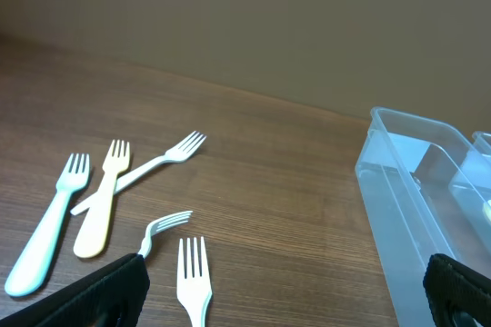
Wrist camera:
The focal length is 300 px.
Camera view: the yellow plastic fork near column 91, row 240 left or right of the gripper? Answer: Left.
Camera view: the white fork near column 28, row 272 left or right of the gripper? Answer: Left.
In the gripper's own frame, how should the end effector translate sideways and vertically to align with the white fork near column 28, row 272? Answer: Left: 0.191 m, down: 0.094 m.
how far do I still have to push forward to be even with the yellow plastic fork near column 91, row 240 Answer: 0.124 m.
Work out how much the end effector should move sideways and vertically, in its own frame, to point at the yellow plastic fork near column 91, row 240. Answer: Left: 0.168 m, down: 0.095 m.
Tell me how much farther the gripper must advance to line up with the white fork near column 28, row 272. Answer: 0.087 m.
